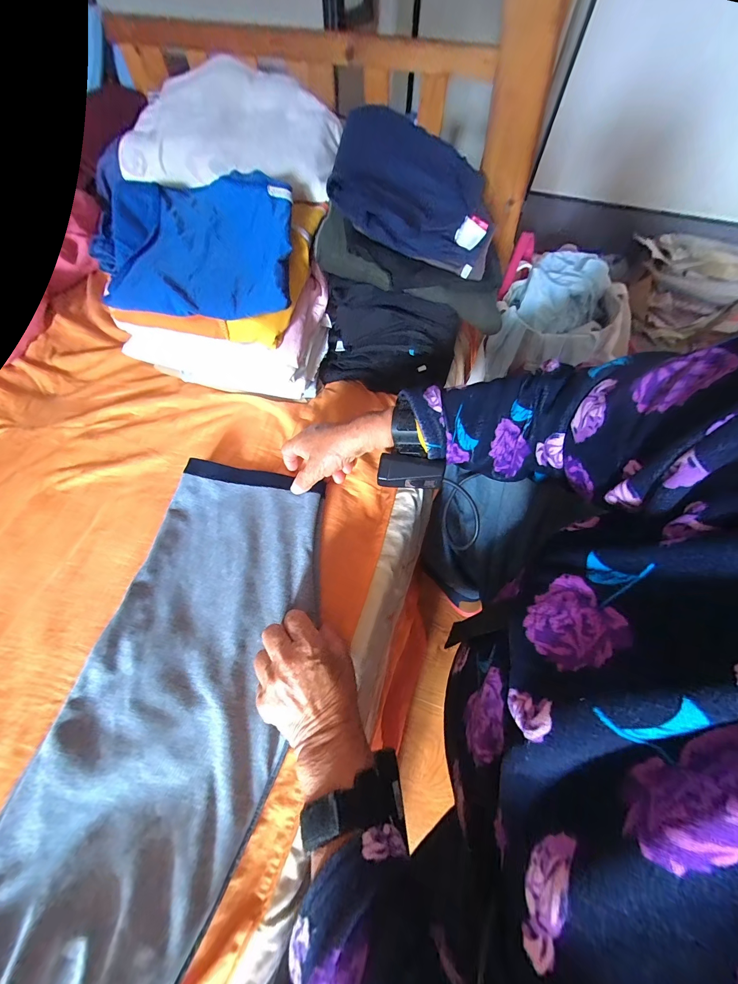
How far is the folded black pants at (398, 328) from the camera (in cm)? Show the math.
Edges: (326, 309), (458, 329)
Physical size ≈ 19.7 cm
Size in pixels = √((458 - 326)² + (329 - 309)²) = 134 px
Focal length ≈ 330 px
Distance = focal length · physical size / size in pixels = 330 · 19.7 / 134 = 48.5 cm
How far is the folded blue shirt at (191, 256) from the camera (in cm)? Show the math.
Edges: (91, 247), (292, 247)
Physical size ≈ 23.1 cm
Size in pixels = 292 - 91 = 201 px
Distance = focal length · physical size / size in pixels = 330 · 23.1 / 201 = 37.9 cm
